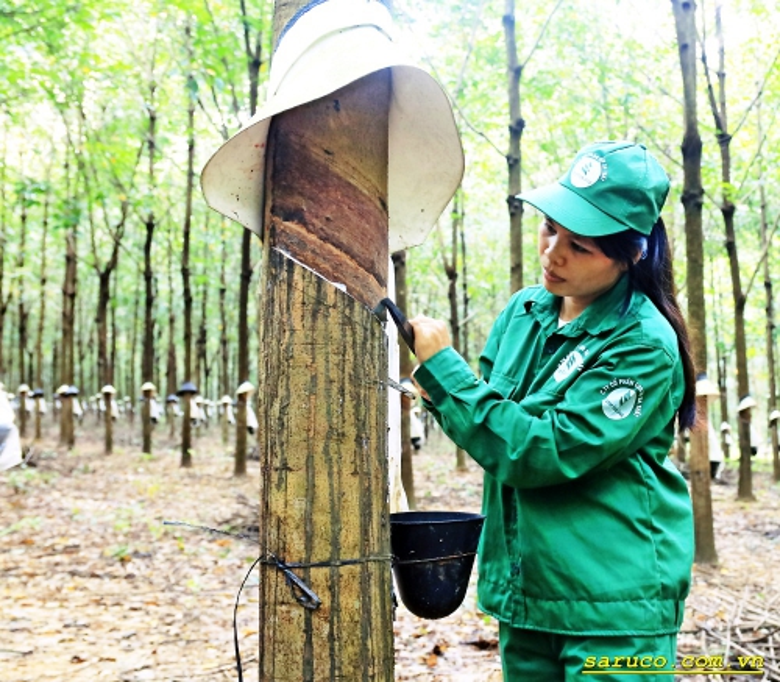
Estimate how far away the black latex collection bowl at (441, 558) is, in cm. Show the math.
Edge pixels: (436, 511), (436, 619)
Actual span ≈ 24.2 cm
Span in the image = 619 − 511 = 108 px
Focal length ≈ 670 px
Depth = focal length × actual span / span in the image = 670 × 24.2 / 108 = 150.1 cm
